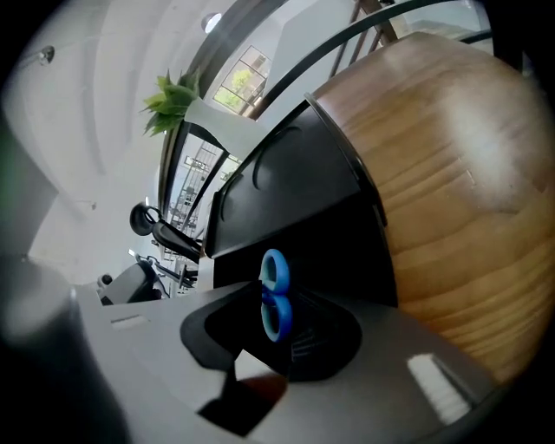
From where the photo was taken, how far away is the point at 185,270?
105.5 cm

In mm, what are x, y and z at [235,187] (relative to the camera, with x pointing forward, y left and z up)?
(201, 62, 51)

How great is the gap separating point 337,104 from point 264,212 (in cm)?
23.2

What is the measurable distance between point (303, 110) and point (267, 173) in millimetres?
84

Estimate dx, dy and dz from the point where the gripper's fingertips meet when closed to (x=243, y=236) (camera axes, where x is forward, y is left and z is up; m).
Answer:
(0.043, 0.030, 0.034)

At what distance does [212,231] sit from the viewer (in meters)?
0.23

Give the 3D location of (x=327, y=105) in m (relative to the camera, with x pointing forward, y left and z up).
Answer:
(0.189, -0.098, 0.214)

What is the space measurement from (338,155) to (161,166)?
0.74 m

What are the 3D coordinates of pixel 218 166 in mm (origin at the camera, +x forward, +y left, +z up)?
(536, 248, 236)

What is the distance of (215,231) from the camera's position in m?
0.22

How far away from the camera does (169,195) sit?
0.68 meters

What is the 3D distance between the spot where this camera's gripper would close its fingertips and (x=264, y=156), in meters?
0.14

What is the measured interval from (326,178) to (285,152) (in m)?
0.07

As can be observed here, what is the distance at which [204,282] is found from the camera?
43.2cm

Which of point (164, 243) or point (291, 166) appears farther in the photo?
point (164, 243)

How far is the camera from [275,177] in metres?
0.13

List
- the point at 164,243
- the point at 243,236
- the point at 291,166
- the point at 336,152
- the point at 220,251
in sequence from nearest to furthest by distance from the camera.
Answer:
the point at 336,152 < the point at 291,166 < the point at 243,236 < the point at 220,251 < the point at 164,243

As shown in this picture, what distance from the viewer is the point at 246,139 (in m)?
0.26

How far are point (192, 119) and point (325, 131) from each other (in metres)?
0.28

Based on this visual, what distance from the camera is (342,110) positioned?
0.16 metres

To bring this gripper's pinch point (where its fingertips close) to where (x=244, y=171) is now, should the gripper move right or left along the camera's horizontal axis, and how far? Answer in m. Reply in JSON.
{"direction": "left", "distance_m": 0.040}

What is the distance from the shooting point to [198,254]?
2.426 ft

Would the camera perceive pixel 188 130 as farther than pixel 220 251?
Yes

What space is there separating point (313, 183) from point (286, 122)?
9.7 centimetres

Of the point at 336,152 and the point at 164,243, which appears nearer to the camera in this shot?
the point at 336,152

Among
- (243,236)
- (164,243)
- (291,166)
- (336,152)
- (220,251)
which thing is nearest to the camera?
(336,152)

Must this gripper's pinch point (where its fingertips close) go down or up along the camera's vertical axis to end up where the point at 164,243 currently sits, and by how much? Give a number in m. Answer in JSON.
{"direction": "down", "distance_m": 0.071}
